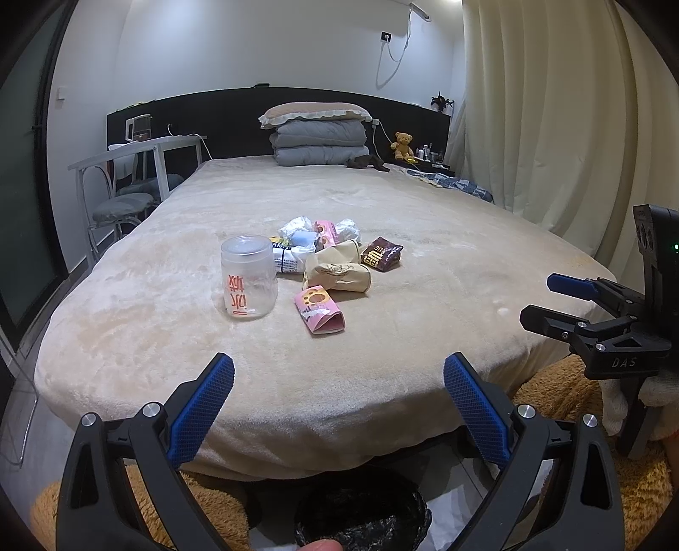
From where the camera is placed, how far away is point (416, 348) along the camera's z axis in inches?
11.14

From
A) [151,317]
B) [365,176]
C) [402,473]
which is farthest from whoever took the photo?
[365,176]

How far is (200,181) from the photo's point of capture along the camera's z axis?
963mm

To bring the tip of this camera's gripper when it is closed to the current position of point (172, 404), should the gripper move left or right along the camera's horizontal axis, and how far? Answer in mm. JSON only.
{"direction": "left", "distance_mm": 58}

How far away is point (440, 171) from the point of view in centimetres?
196.9

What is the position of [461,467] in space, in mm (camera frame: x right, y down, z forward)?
(325, 499, 527)

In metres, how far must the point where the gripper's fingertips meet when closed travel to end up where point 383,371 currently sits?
0.142

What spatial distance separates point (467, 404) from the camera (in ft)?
0.286

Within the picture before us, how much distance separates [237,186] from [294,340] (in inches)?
30.72

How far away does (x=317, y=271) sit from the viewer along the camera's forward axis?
0.311 m

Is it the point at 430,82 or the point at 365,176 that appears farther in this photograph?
the point at 430,82

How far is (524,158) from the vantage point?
46.28 inches

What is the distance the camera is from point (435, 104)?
6.404ft

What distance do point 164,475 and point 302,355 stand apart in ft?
0.698

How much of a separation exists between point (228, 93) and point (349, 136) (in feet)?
3.288

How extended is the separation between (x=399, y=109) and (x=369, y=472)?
95.88 inches

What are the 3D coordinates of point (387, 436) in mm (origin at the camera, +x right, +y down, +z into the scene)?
(56, 184, 273)

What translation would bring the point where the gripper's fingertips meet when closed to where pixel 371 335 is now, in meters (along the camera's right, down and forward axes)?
(0.034, 0.024, 0.159)

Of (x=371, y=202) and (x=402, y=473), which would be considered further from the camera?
(x=371, y=202)

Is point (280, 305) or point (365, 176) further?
point (365, 176)

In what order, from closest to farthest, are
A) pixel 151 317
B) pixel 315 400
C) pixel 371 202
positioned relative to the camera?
pixel 315 400, pixel 151 317, pixel 371 202

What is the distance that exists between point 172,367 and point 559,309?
1.975ft

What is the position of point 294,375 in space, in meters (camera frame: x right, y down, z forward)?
(-0.044, 0.086, 0.234)

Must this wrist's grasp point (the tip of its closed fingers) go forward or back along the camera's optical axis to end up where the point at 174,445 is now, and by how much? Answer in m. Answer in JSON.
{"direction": "back", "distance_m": 0.075}

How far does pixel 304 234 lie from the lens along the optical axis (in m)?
0.388

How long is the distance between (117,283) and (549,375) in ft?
2.343

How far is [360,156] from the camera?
5.004ft
